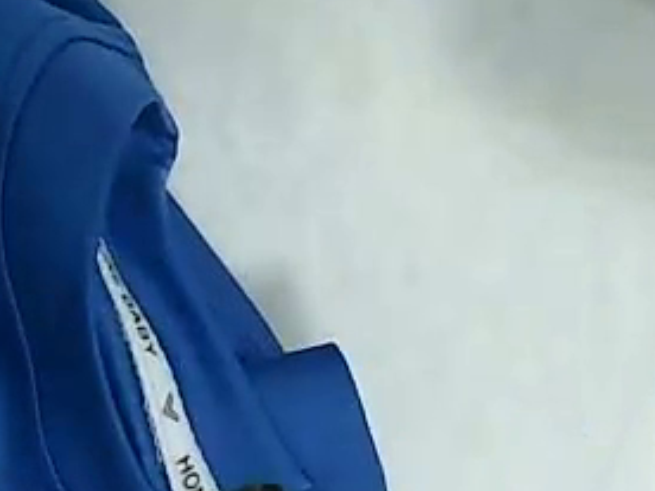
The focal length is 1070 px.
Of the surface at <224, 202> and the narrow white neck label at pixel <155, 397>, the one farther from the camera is the surface at <224, 202>.
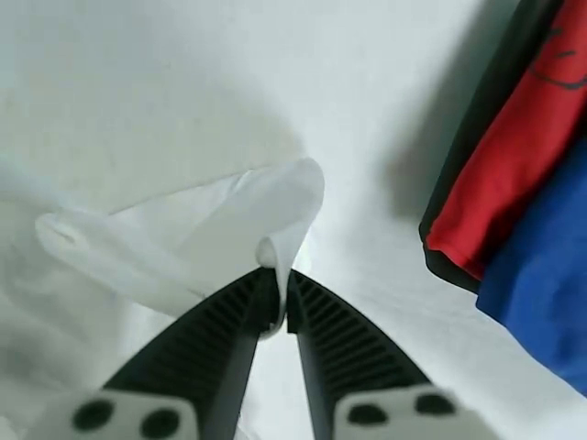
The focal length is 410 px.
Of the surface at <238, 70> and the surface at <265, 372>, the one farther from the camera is the surface at <265, 372>.
